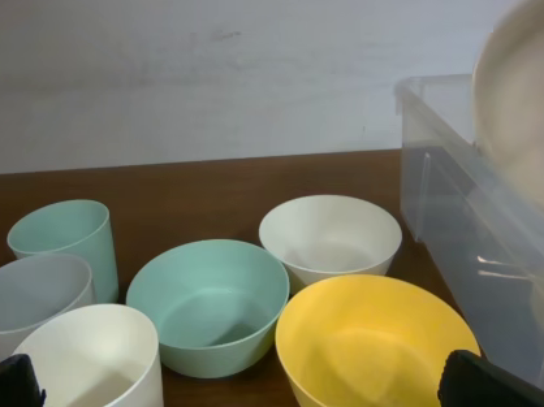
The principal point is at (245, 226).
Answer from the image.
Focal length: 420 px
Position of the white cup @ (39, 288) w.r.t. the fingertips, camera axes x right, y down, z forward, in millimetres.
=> (-145, 10, 203)
